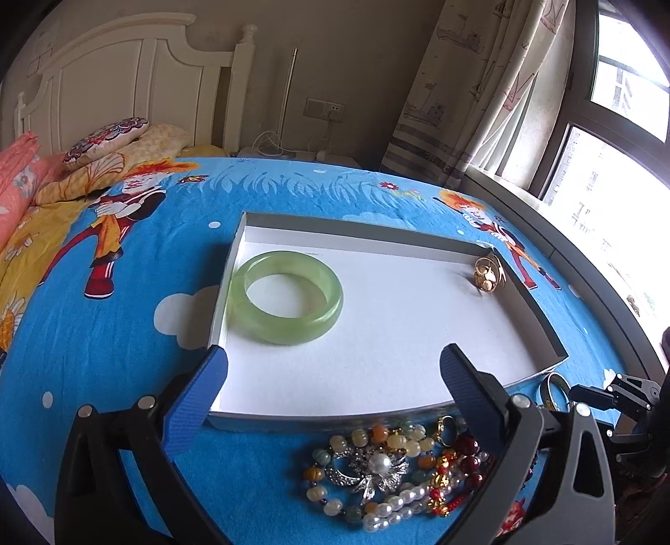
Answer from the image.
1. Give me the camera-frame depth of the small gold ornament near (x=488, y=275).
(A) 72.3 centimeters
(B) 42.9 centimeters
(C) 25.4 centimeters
C
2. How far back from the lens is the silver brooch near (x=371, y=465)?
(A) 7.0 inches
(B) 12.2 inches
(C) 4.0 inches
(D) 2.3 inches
C
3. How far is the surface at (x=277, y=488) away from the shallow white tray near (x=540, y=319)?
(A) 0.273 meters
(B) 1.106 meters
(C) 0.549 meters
A
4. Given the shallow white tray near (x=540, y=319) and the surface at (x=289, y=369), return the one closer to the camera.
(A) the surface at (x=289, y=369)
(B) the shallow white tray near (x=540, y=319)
A
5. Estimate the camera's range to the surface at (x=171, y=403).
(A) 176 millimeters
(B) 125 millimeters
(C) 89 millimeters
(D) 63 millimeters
D
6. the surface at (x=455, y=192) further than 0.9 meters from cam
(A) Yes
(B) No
B
